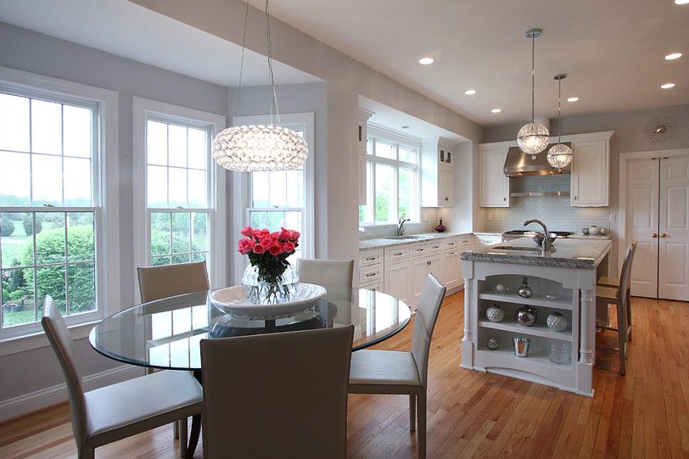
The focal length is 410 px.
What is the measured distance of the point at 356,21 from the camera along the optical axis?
3.07 metres

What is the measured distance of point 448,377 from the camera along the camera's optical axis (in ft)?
10.1

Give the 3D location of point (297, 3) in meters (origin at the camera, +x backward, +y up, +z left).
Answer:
(-2.83, 1.56, 0.32)

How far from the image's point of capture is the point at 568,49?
3446 mm

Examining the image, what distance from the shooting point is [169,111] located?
337 centimetres

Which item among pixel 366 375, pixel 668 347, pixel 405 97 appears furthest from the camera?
pixel 405 97

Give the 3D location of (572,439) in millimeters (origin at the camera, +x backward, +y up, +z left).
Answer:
(-2224, -1158, -1263)

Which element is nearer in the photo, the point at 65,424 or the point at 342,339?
the point at 342,339

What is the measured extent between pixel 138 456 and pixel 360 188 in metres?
2.73

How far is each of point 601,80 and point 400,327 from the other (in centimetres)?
404

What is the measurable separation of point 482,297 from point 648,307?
3462mm

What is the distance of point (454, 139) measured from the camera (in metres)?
6.40

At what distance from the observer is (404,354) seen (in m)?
2.25

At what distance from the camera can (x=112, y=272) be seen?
122 inches

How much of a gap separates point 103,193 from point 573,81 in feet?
15.2

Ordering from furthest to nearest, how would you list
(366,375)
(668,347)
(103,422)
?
(668,347) → (366,375) → (103,422)

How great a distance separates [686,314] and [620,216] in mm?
1566

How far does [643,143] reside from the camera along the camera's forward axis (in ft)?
18.1

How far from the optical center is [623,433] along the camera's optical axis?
88.8 inches

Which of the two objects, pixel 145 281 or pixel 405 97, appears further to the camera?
pixel 405 97

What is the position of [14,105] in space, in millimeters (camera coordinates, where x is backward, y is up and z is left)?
(-2689, 771, 2029)

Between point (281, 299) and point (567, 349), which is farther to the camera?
point (567, 349)

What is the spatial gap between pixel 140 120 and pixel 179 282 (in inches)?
50.9
